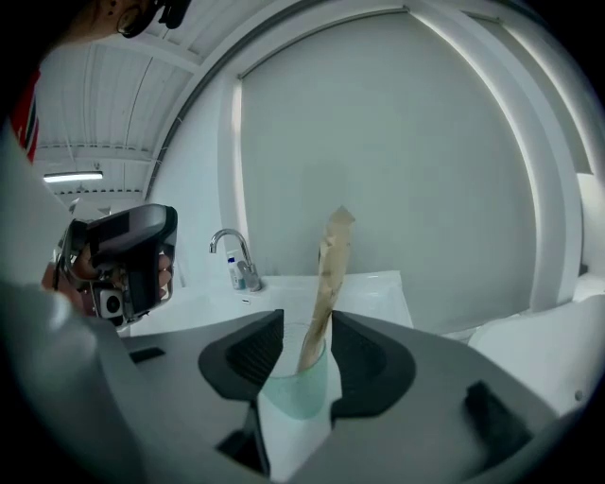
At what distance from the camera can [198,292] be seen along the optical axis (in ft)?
2.13

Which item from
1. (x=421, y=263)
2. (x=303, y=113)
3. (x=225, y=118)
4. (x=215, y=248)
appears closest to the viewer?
(x=215, y=248)

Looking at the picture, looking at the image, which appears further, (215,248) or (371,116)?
(371,116)

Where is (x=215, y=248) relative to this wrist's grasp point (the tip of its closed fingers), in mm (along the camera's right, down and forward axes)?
(-289, -31, 325)

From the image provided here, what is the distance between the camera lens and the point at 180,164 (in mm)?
1029

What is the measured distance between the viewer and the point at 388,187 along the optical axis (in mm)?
505

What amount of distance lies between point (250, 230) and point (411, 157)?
2.937 ft

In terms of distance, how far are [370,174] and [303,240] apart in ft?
1.39

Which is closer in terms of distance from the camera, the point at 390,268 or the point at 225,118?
the point at 390,268

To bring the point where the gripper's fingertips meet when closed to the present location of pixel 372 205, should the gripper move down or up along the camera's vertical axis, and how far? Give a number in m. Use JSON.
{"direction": "up", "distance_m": 0.200}

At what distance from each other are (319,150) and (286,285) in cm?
62.3

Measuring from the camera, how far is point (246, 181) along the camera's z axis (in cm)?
83.7

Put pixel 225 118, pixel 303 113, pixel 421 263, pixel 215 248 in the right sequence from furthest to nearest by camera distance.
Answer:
pixel 225 118 > pixel 303 113 > pixel 421 263 > pixel 215 248

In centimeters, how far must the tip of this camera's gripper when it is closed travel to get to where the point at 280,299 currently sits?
41.7

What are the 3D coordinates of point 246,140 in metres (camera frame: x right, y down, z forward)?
(-0.390, -0.688, 0.812)

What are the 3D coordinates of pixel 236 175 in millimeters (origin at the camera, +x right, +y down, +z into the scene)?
(-432, -428, 824)

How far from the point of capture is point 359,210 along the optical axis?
568mm

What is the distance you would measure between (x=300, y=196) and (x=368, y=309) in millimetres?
565

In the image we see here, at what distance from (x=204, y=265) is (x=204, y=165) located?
0.68m

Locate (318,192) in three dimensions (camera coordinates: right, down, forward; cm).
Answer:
(6.7, -22.8, 63.9)

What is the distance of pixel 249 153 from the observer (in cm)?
81.0

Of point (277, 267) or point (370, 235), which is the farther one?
point (277, 267)

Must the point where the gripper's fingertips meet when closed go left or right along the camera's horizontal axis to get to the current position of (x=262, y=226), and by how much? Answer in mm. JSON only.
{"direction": "left", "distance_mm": 233}

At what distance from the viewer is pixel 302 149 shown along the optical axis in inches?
25.51

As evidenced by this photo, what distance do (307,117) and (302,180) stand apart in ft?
1.16

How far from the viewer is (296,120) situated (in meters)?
0.64

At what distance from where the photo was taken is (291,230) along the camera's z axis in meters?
0.72
